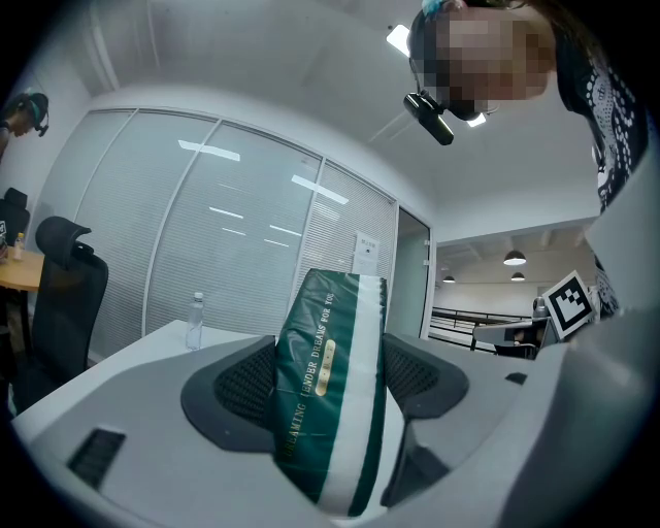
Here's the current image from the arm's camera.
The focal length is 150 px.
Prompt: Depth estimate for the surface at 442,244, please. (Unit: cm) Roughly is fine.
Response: Somewhere near 227 centimetres.

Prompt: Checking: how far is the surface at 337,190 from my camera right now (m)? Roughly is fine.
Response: 1.49 metres from the camera.

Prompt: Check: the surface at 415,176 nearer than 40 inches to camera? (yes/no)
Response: no

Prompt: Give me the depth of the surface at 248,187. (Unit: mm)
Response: I'd say 1101 millimetres.

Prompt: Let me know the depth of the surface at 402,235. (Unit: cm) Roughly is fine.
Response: That's 210 centimetres.

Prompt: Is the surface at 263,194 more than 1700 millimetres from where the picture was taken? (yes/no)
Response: no

